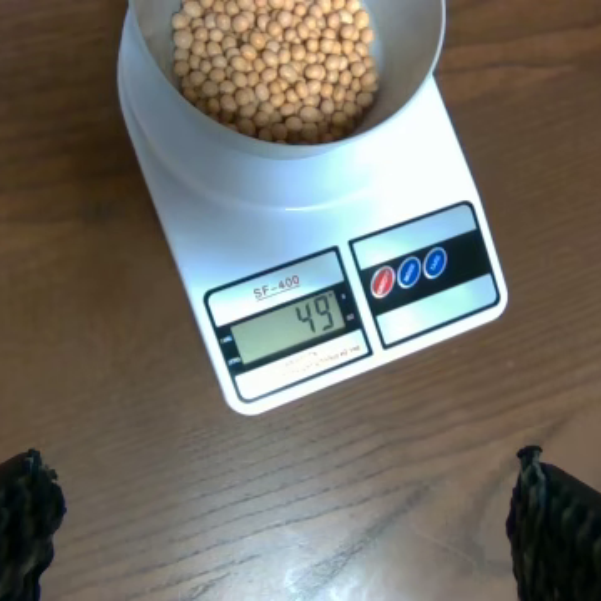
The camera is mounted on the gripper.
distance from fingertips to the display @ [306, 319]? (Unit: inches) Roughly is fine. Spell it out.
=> six inches
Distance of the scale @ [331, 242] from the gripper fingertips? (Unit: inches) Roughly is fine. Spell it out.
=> seven inches
